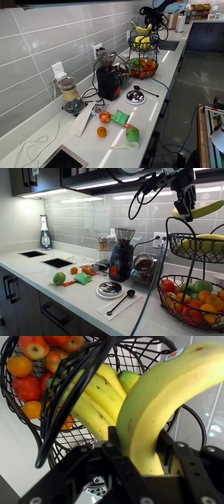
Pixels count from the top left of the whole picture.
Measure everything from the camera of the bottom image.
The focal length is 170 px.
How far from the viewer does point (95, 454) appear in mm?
123

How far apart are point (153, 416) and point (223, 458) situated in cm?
5.1

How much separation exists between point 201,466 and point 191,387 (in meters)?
0.055

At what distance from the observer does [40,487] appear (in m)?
0.084

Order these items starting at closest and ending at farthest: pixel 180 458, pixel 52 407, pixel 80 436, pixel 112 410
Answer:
pixel 180 458 → pixel 52 407 → pixel 112 410 → pixel 80 436

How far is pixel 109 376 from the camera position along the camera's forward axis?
10.15 inches

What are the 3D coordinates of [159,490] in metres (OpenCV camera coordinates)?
(0.024, 0.035, 0.087)

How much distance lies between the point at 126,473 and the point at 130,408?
0.060 metres

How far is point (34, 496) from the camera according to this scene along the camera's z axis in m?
0.078

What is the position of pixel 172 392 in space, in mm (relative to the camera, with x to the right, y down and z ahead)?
(43, -20, 123)

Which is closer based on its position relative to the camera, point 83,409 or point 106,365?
point 83,409

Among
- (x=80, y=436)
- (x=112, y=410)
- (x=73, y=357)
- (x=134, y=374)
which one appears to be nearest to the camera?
(x=73, y=357)

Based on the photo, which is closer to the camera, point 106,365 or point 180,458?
point 180,458

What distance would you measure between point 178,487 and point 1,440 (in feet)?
1.757

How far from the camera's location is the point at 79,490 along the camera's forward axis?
0.365ft

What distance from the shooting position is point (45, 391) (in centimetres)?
22.2

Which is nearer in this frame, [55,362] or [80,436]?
[55,362]

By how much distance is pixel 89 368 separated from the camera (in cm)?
11.6

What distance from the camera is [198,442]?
0.616 meters

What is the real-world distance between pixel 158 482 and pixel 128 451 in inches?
2.00

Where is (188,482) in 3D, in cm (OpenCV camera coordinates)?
(3.6, 3.0, 8.2)

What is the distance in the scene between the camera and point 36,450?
57.0cm

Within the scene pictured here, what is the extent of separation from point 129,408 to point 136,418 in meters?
0.011
